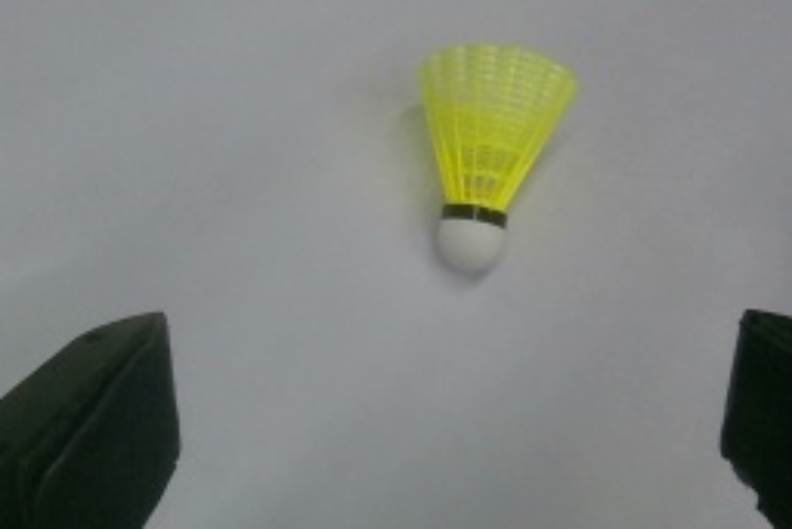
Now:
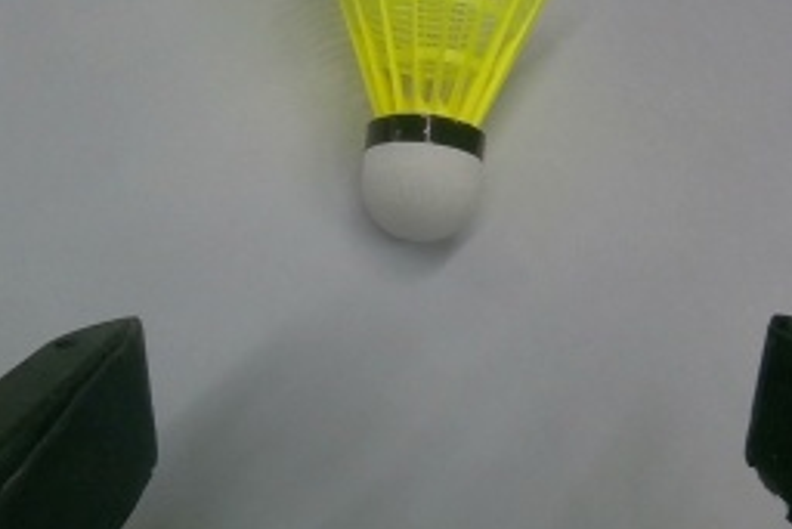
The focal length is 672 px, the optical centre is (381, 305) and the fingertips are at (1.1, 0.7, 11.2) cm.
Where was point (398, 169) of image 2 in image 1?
[458, 234]
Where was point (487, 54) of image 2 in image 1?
[511, 173]
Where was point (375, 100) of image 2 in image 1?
[448, 193]
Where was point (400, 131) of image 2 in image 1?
[460, 213]
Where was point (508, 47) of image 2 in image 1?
[524, 169]
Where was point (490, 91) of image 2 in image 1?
[511, 192]
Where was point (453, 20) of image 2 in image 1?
[494, 154]
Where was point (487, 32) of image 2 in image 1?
[512, 161]
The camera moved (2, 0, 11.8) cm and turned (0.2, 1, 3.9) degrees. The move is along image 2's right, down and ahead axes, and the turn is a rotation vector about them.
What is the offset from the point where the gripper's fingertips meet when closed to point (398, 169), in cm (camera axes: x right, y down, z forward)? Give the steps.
Match in image 1: (458, 234)
Lens distortion: small
With the camera's turn undone = (458, 234) rotated by (-0.2, -1, -3.9) degrees = (441, 232)
Disparity in y = 232 − 169 = 63 px
Pixels from centre = 232 − 305 = -73 px
Depth = (focal length × move down − pixels from centre × move ahead) / disparity = (672 × 0 − (-73) × 11.8) / 63 = (0 − (-861.4)) / 63 = 861.4 / 63 = 13.7 cm
Right of the camera = (x − centre x) × depth / focal length = (398 − 381) × 13.7 / 672 = 0.3 cm
Down from the camera = (y − centre y) × depth / focal length = (169 − 305) × 13.7 / 672 = -2.8 cm
Offset = (right, down, depth) − fingertips = (0.3, -2.8, 13.7) − (1.1, 0.7, 11.2) = (-0.8, -3.5, 2.5) cm
If I closed now, would that point be between the fingertips? no
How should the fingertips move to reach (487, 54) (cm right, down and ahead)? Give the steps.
Match in image 1: (511, 173)
Lens distortion: small
With the camera's turn undone = (511, 173) rotated by (-0.2, -1, -3.9) degrees = (490, 168)
Disparity in y = 168 − 54 = 114 px
Pixels from centre = 168 − 305 = -137 px
Depth = (focal length × move down − pixels from centre × move ahead) / disparity = (672 × 0 − (-137) × 11.8) / 114 = (0 − (-1616.6)) / 114 = 1616.6 / 114 = 14.2 cm
Right of the camera = (x − centre x) × depth / focal length = (487 − 381) × 14.2 / 672 = 2.2 cm
Down from the camera = (y − centre y) × depth / focal length = (54 − 305) × 14.2 / 672 = -5.3 cm
Offset = (right, down, depth) − fingertips = (2.2, -5.3, 14.2) − (1.1, 0.7, 11.2) = (1.1, -6.0, 3.0) cm
If I closed now, would that point be between the fingertips? no
